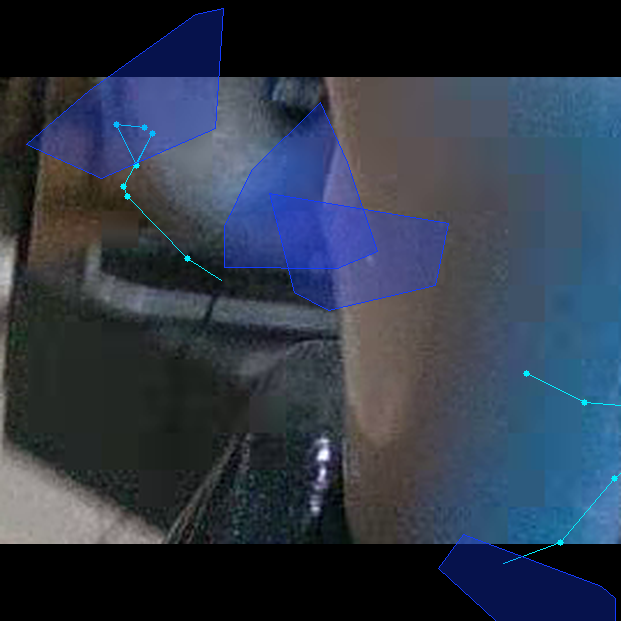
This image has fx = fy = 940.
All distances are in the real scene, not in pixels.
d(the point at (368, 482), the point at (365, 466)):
1 millimeter
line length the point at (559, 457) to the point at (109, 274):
1128 millimeters
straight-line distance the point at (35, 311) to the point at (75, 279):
58 millimeters
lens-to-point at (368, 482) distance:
60 millimeters
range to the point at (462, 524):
57 millimeters
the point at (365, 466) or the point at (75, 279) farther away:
the point at (75, 279)
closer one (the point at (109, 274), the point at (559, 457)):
the point at (559, 457)
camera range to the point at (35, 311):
1116 millimeters
